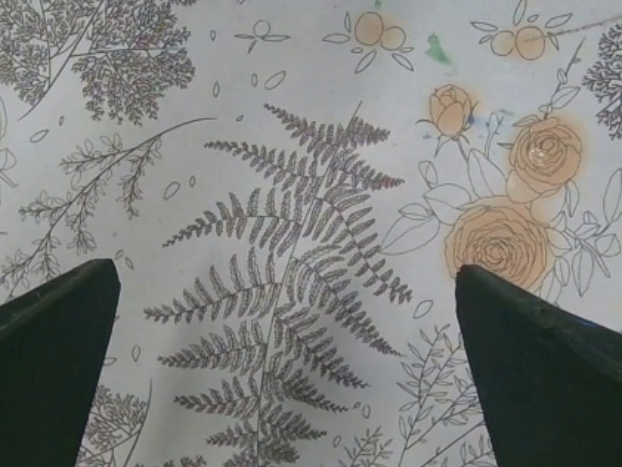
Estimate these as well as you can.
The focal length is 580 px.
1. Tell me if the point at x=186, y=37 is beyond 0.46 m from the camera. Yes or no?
No
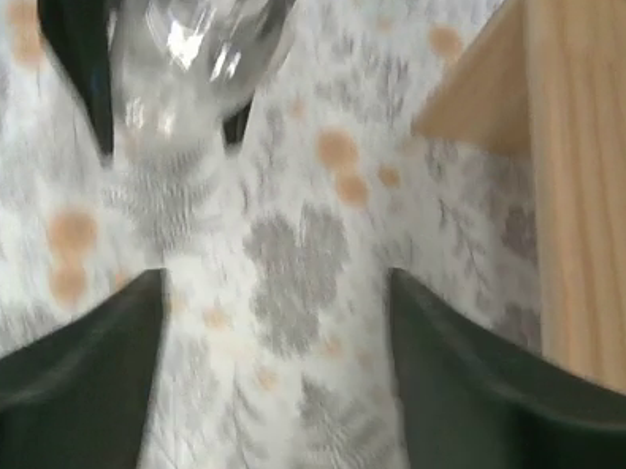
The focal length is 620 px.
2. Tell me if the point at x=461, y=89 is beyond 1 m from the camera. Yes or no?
No
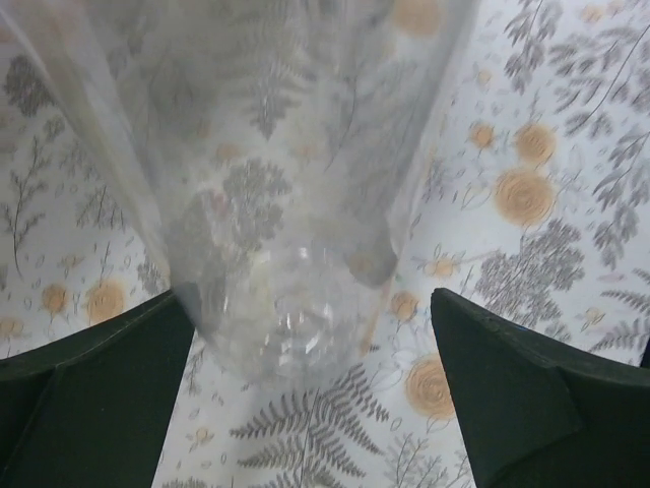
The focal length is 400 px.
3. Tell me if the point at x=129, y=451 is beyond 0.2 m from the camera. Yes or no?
No
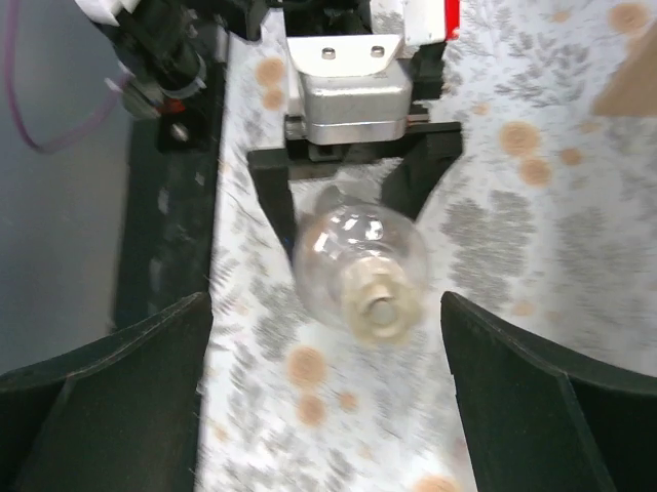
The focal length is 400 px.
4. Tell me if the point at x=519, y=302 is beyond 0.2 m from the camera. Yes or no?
Yes
